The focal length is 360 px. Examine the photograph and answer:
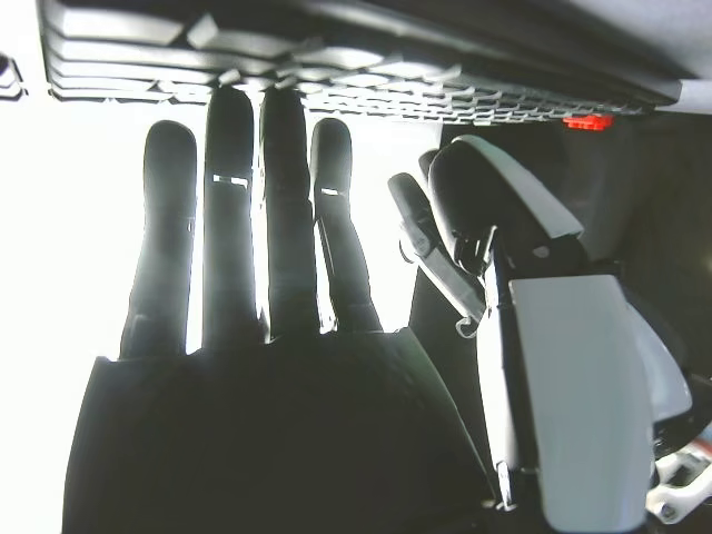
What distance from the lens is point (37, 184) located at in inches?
10.42

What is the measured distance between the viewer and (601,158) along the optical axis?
0.513 m

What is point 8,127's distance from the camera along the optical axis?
238mm

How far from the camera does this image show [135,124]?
28.9 centimetres

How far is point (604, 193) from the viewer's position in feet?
1.687

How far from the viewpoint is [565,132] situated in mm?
535

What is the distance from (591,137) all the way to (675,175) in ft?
0.409

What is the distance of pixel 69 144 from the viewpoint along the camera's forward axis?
0.871ft

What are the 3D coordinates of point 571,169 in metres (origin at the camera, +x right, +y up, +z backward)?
(0.330, 0.181, -0.535)

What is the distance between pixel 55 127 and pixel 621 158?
66.5 centimetres

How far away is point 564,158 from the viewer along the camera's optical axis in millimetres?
540

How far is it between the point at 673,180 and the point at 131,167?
0.659 meters

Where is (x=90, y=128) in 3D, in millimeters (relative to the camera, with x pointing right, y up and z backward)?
(-213, 126, -270)

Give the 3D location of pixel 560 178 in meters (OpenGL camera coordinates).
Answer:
(0.316, 0.169, -0.544)

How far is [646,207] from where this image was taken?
1.599ft
